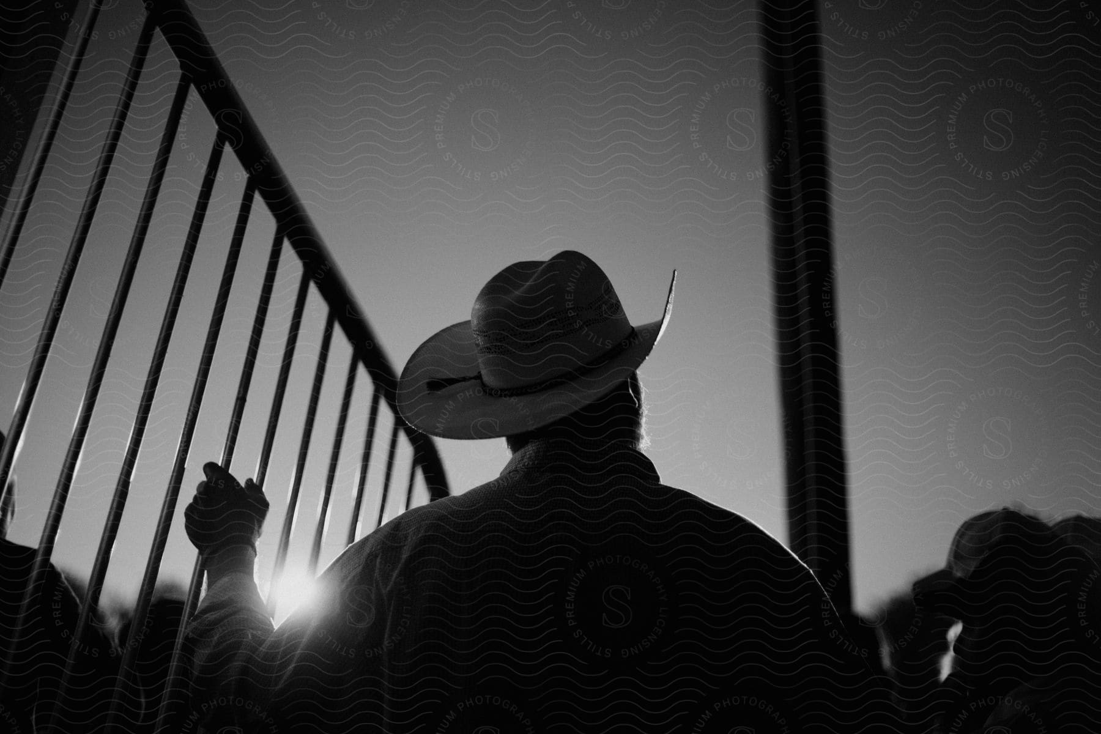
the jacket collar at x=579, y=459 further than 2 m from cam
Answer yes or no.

No

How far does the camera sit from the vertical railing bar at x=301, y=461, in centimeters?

Depth: 130.0 cm.

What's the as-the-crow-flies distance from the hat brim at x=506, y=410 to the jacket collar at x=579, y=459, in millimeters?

approx 120 mm

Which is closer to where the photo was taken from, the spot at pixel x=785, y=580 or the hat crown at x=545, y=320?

Going with the spot at pixel x=785, y=580.

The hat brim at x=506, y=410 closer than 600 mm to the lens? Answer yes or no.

No

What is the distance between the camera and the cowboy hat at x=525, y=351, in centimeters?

I'd estimate 103.5 cm.

